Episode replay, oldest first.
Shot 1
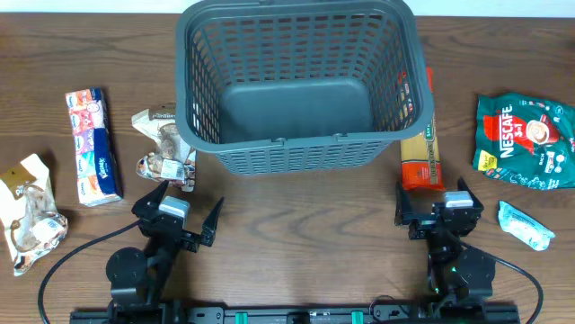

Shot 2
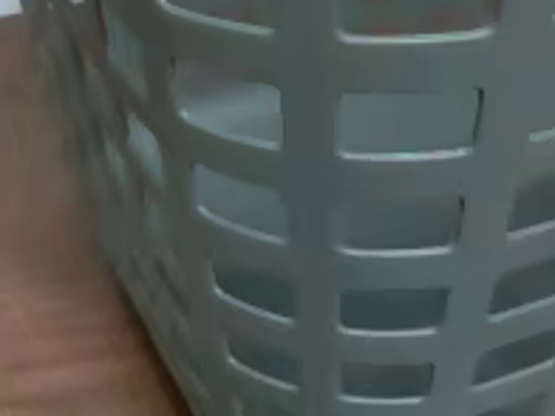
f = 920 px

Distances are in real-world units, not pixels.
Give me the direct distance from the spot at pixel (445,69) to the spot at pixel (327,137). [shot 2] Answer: From the spot at pixel (445,69) to the spot at pixel (327,137) it is 22 millimetres.
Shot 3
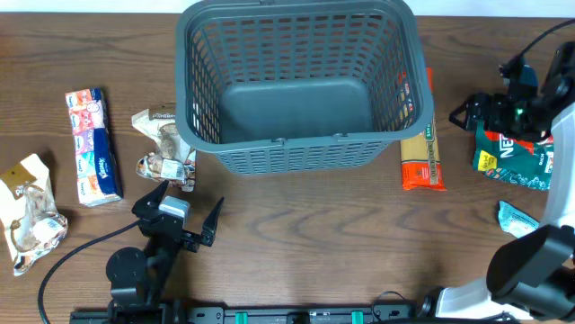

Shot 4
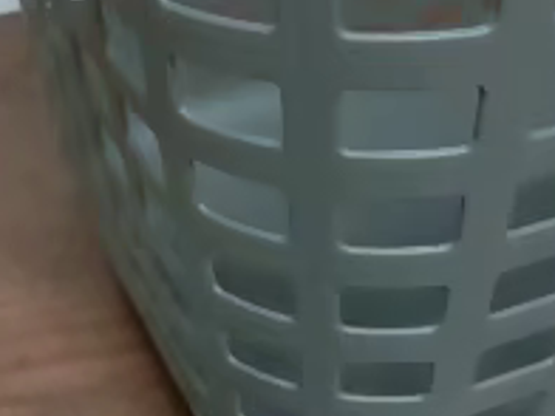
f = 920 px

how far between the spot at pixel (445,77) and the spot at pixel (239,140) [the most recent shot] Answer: The segment joining the spot at pixel (445,77) and the spot at pixel (239,140) has a length of 36 millimetres.
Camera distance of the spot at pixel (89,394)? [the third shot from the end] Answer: The distance between the lens and the spot at pixel (89,394) is 325 millimetres.
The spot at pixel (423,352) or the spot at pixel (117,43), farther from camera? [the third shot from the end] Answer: Ranking the spot at pixel (423,352) and the spot at pixel (117,43) by depth, the farther comes out as the spot at pixel (423,352).
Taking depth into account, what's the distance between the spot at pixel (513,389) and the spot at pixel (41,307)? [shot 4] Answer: In the real scene, the spot at pixel (513,389) and the spot at pixel (41,307) are separated by 208 millimetres, point to point.
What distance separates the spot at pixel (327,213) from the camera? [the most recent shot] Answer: The spot at pixel (327,213) appears at a camera distance of 169 millimetres.
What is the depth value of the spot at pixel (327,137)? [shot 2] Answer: In camera coordinates, the spot at pixel (327,137) has a depth of 156 millimetres.
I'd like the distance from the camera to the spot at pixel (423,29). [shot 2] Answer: Looking through the camera, the spot at pixel (423,29) is about 438 millimetres away.
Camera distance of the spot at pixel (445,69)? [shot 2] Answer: The image puts the spot at pixel (445,69) at a depth of 149 millimetres.
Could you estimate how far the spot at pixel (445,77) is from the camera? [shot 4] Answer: The distance between the lens and the spot at pixel (445,77) is 150 millimetres.
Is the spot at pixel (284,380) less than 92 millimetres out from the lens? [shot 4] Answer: No
